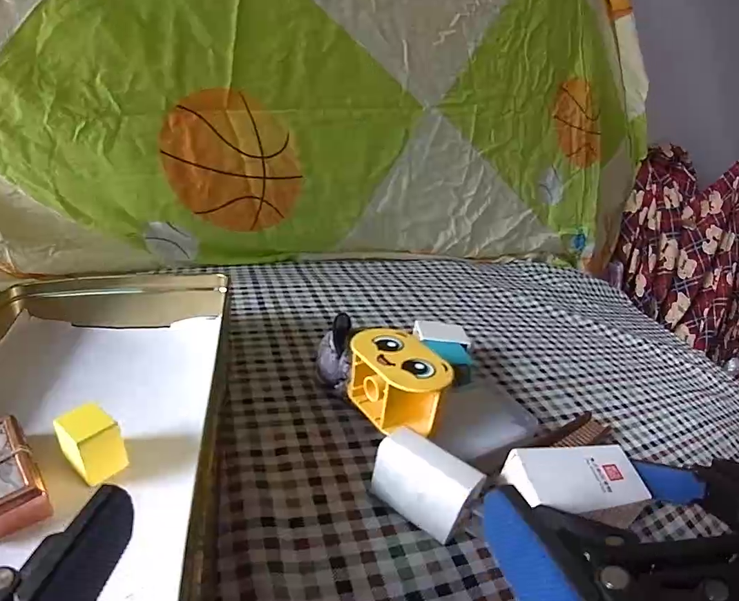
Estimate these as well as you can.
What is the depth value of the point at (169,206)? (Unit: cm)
about 40.1 centimetres

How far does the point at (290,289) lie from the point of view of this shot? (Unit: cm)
about 42.8 centimetres

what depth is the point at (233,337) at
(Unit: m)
about 0.327 metres

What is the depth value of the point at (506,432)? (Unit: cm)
about 21.8 centimetres

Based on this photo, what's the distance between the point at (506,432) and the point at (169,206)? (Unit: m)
about 0.379 metres

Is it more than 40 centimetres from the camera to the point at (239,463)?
no

